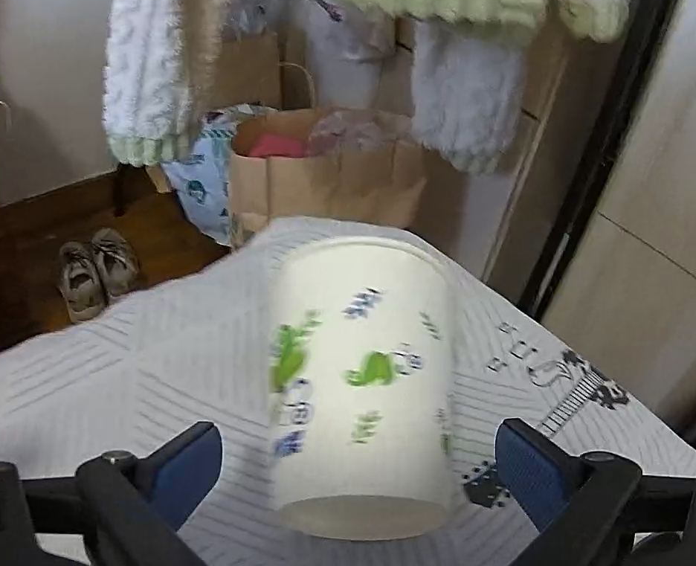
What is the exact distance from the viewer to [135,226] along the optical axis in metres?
1.34

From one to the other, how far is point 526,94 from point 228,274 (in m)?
0.73

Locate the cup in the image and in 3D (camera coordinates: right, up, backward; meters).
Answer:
[363,397], at (0.004, -0.031, -0.148)

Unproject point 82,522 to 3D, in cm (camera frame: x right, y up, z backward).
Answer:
(-4.6, -4.1, -8.1)

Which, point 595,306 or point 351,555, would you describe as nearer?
point 351,555

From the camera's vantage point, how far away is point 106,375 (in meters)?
0.20

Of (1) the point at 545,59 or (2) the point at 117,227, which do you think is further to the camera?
(2) the point at 117,227

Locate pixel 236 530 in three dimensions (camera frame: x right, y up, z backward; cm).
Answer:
(-3.7, -8.1, -16.7)

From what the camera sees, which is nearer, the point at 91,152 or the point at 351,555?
the point at 351,555

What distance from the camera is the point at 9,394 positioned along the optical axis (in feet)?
0.61

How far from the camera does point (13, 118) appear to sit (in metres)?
1.06

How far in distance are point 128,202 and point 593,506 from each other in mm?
1496

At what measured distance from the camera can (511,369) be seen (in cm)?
23.6

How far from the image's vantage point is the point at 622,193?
0.69 metres

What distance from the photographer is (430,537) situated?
17.4cm

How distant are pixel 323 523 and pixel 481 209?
93.7 centimetres

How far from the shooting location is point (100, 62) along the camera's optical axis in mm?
1127

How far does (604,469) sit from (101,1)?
1.30 meters
